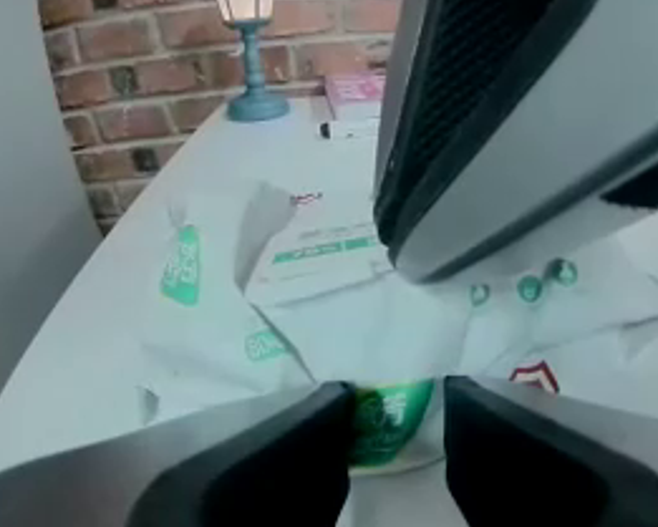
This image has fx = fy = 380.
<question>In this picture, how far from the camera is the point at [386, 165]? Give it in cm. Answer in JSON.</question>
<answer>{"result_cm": 10.7}</answer>
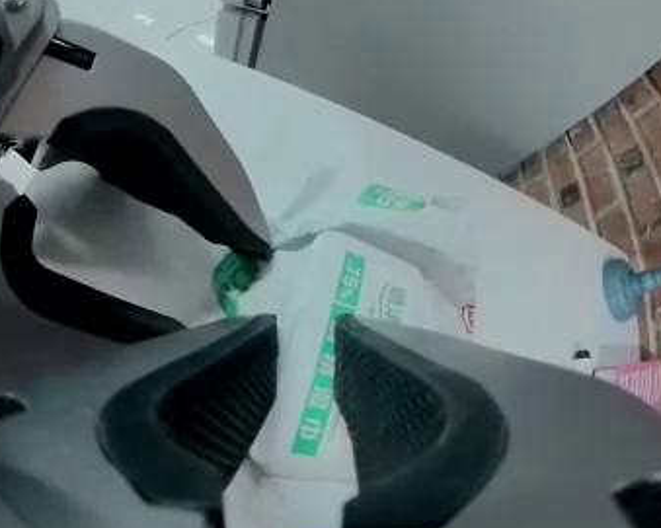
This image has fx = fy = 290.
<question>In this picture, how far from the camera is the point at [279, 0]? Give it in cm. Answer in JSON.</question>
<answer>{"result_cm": 24.9}</answer>
